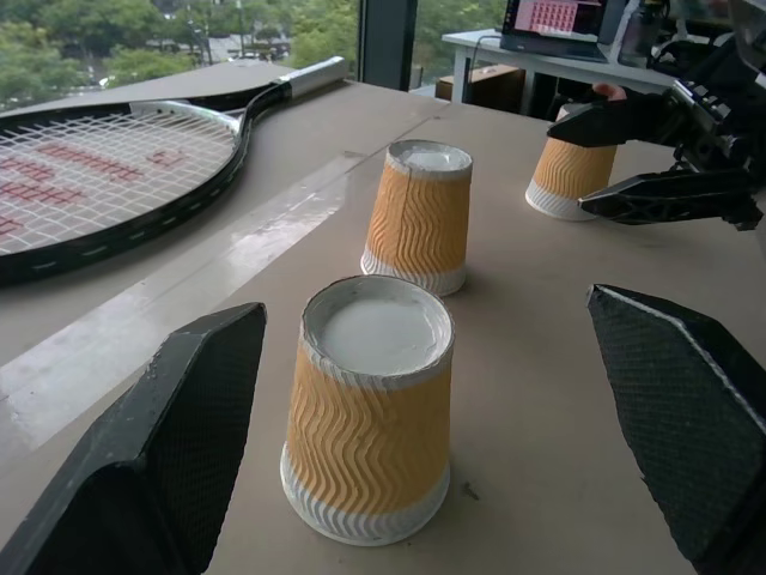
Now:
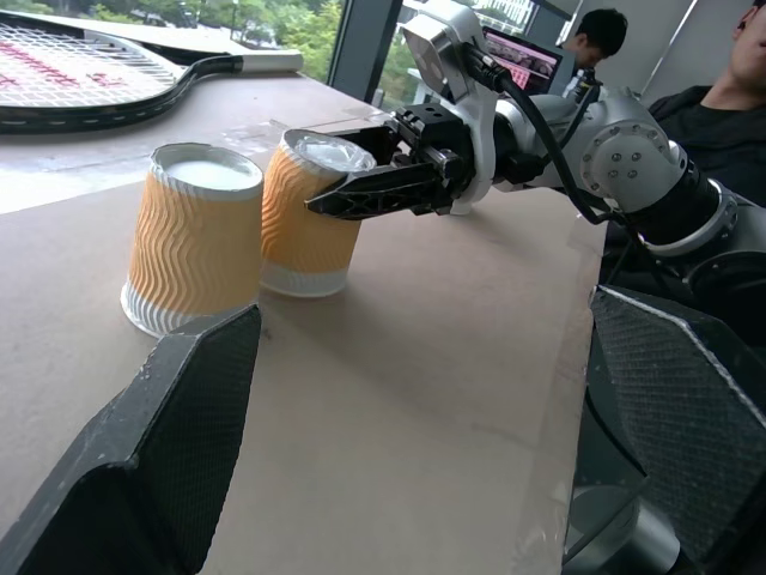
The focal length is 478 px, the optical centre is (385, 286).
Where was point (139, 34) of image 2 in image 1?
[181, 87]
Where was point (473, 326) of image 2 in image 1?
hidden
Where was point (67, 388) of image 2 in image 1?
out of view
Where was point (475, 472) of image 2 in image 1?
out of view
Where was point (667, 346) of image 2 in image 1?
on the gripper
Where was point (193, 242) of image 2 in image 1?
[385, 440]
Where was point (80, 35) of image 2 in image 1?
[127, 109]
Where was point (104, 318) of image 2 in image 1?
[279, 534]
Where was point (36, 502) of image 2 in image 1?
on the gripper
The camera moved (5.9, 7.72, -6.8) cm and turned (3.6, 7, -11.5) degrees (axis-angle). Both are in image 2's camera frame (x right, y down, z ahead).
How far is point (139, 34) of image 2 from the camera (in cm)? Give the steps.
In image 1: (181, 87)
Lens distortion: small
With the camera's turn undone = (181, 87) rotated by (-3.6, -7, 11.5) degrees = (158, 68)
Parallax in y = 68 - 34 = 34 px
Pixels from centre = 68 - 286 = -218 px
Depth = (focal length * move down - pixels from centre * move ahead) / parallax = (478 * 7.72 - (-218) * (-6.8)) / 34 = (3690.16 - 1482.4) / 34 = 2207.76 / 34 = 64.9 cm
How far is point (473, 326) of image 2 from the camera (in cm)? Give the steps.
In image 1: hidden, so can't triangulate
Depth ≈ 33.4 cm
